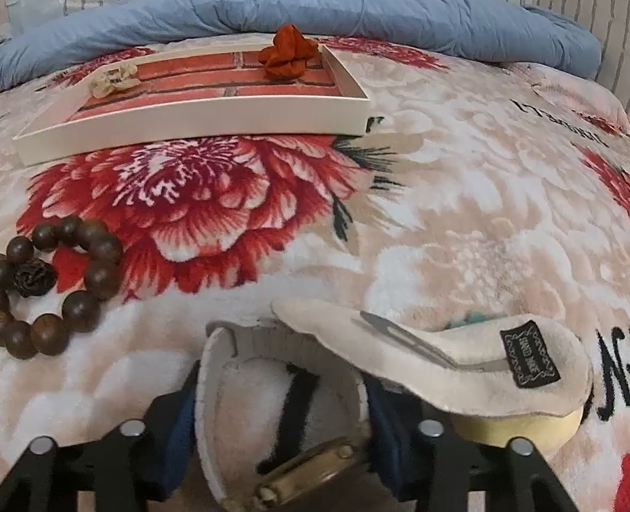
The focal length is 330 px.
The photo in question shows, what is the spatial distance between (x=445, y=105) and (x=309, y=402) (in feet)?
1.145

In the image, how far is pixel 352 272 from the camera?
0.527ft

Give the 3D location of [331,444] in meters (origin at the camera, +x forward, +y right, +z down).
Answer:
(0.079, 0.006, 0.051)

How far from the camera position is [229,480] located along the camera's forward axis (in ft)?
0.286

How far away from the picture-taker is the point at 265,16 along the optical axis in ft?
1.934

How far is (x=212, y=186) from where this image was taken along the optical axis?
0.653 ft

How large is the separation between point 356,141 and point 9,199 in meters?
0.303

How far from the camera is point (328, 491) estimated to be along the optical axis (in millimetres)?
89

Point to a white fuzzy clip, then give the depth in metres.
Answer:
(464, 350), 0.106 metres

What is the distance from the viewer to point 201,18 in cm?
58.0

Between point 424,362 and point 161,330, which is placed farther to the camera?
point 161,330

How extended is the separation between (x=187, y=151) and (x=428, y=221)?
17.9cm

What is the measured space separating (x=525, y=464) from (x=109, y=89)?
1.589ft

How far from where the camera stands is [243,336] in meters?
0.115

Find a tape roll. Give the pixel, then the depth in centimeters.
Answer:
(517,425), 8.2 centimeters

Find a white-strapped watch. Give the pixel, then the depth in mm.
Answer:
[221,409], 106 mm

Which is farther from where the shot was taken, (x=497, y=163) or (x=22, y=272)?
(x=497, y=163)

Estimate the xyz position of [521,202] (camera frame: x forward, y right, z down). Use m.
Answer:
(0.212, 0.159, -0.043)

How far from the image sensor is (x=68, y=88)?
0.405 meters

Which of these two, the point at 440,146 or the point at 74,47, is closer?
the point at 440,146

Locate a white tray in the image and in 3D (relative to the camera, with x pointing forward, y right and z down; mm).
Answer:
(194,131), at (238, -94, -103)

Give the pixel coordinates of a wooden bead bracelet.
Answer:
[51, 287]
